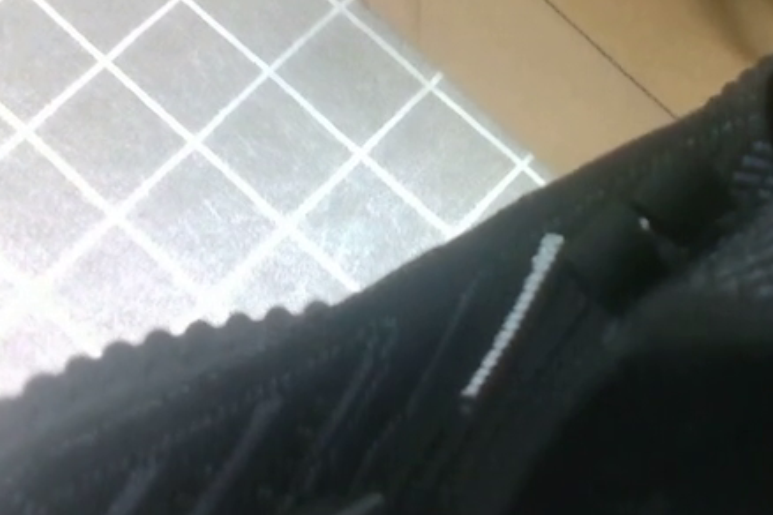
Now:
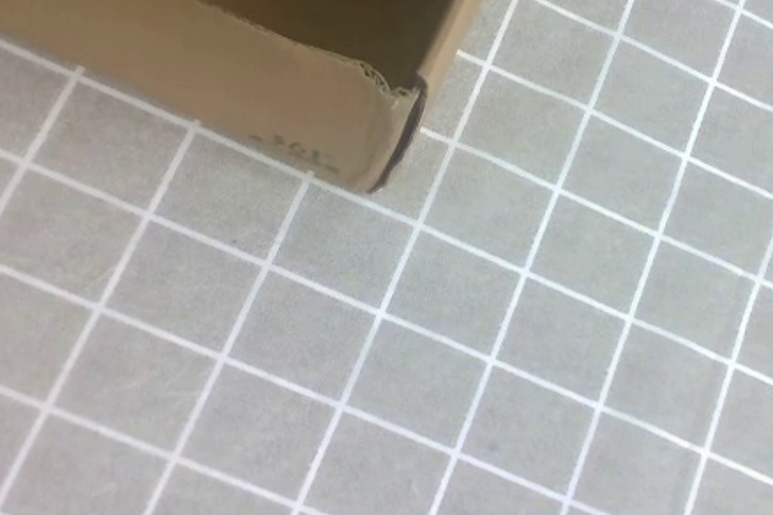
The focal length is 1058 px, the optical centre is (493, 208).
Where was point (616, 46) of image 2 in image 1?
out of view
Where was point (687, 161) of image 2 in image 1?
out of view
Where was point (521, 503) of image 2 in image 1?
out of view
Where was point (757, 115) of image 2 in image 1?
out of view
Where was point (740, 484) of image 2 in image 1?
out of view
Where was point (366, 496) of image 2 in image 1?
out of view
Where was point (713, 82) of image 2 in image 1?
out of view
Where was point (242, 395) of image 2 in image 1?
out of view
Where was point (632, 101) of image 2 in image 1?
out of view
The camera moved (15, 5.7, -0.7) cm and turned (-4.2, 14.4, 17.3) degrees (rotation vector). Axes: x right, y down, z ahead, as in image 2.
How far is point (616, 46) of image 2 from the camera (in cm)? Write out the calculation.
In image 1: out of view, so can't triangulate
Depth ≈ 47.4 cm
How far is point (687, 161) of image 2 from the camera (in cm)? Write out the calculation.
In image 1: out of view, so can't triangulate
Depth ≈ 46.7 cm
